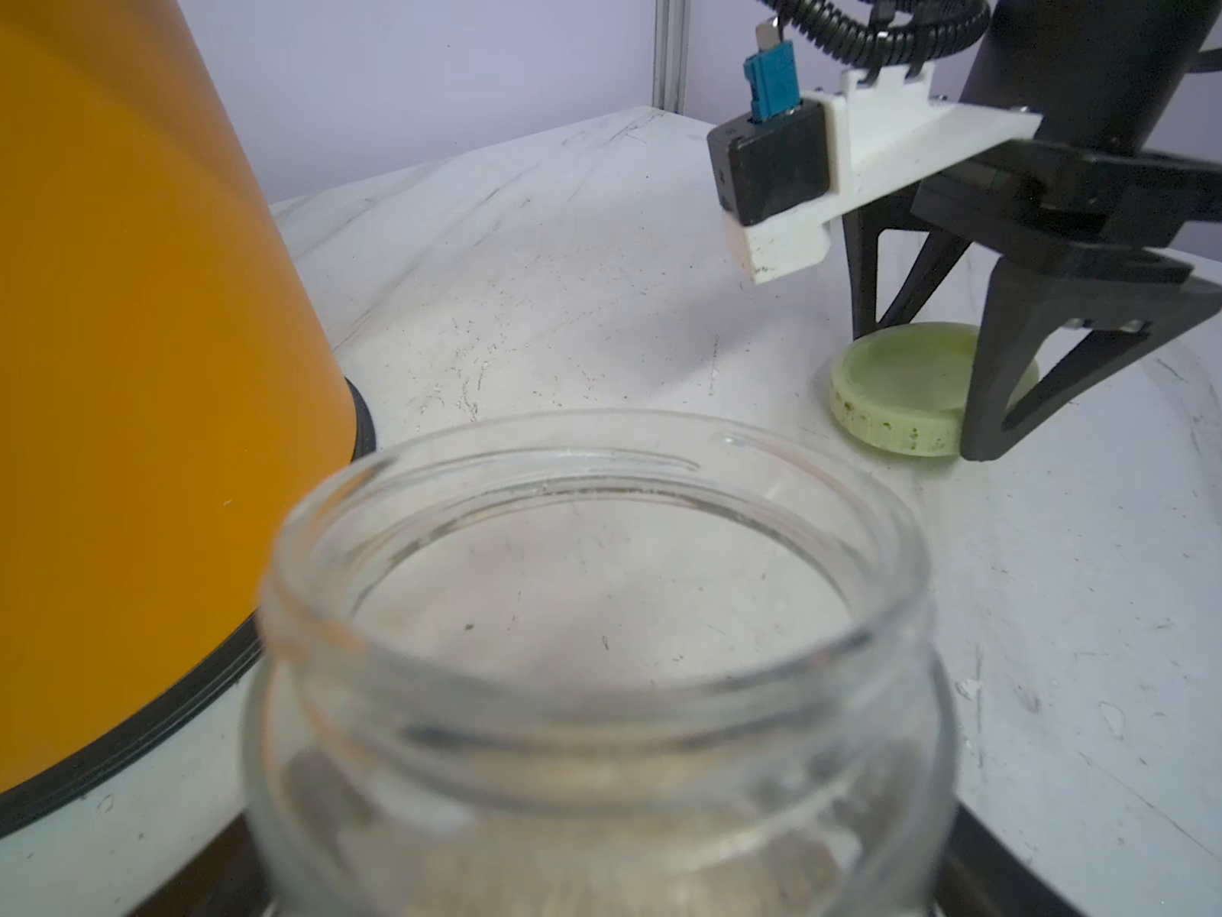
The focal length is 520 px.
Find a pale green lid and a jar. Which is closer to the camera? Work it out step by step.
Pale green lid: pixel (899, 377), depth ≈ 24.1 cm
Jar: pixel (654, 660), depth ≈ 17.0 cm
Depths: 17.0 < 24.1
Closer to the camera: jar
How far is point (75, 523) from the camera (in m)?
0.120
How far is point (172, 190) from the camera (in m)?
0.129
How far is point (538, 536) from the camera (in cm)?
20.4
